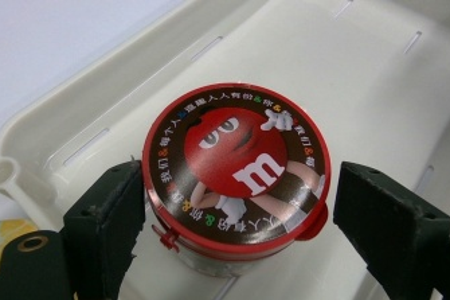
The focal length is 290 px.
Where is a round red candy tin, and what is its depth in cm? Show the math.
Position in the image: (237, 158)
Endpoints: (144, 172), (329, 172)
Apparent size = 329 - 144 = 185 px
Physical size ~ 5.2 cm
Depth = focal length * physical size / apparent size = 290 * 5.2 / 185 = 8.2 cm
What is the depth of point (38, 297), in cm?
5.0
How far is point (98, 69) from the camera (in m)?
0.171
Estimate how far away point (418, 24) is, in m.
0.246
